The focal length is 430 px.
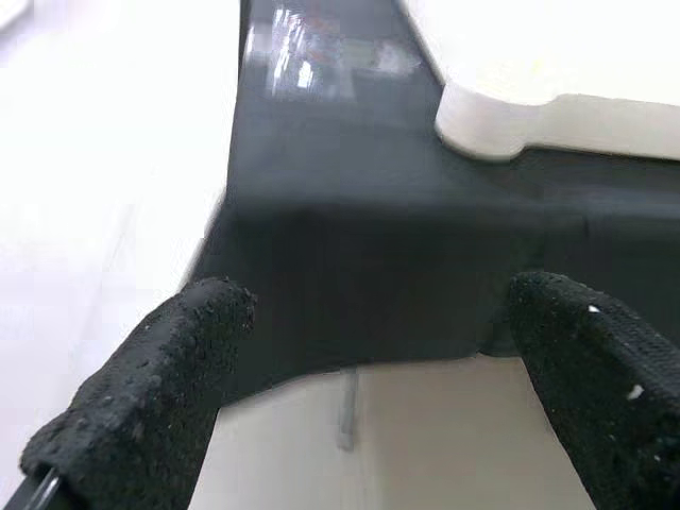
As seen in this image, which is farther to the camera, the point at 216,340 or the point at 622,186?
the point at 622,186

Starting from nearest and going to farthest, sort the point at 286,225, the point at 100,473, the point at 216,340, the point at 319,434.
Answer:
the point at 100,473, the point at 216,340, the point at 286,225, the point at 319,434

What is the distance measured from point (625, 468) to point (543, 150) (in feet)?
0.764

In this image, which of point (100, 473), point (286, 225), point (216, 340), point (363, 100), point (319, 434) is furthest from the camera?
point (319, 434)

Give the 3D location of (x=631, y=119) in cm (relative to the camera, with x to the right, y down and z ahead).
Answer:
(16.4, -7.7, 24.3)

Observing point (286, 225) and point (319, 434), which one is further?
point (319, 434)

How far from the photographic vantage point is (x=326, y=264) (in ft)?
0.704

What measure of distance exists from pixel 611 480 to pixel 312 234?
15.5cm

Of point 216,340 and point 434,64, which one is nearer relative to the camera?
point 216,340

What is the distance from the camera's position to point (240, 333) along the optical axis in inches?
3.78

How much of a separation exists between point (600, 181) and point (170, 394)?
26.1cm

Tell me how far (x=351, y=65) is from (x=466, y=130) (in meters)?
0.110

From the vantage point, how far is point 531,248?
225mm

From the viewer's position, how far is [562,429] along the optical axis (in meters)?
0.079

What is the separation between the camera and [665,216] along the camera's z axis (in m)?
0.233

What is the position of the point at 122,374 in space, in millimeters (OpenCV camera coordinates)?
(-32, 17, 62)

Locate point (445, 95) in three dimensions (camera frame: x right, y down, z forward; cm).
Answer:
(5.7, -8.9, 23.9)

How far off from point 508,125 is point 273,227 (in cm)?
13.2

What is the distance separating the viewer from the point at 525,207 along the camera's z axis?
0.719ft

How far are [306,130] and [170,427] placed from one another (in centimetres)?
19.6

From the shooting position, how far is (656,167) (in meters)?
0.269

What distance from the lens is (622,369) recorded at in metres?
0.064

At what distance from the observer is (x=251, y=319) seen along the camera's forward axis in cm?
10.4
